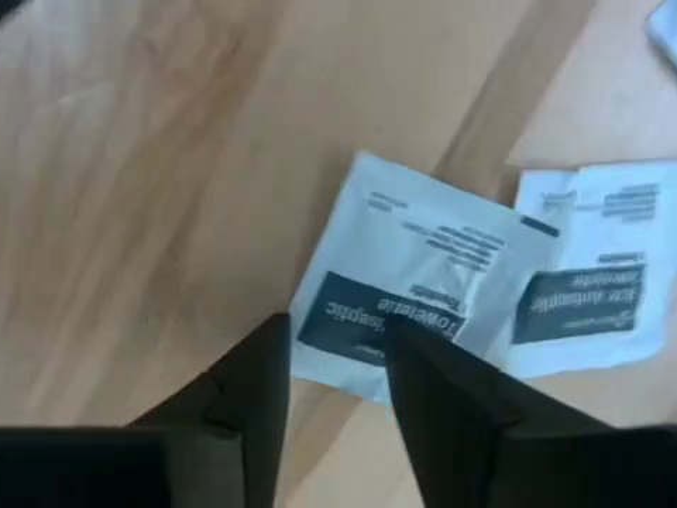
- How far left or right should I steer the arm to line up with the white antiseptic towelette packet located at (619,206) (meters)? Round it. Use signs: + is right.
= 0.08
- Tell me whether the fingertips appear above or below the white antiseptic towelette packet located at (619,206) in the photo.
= Below
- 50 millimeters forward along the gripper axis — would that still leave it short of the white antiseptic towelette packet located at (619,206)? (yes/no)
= No
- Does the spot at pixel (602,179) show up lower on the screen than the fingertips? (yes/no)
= No
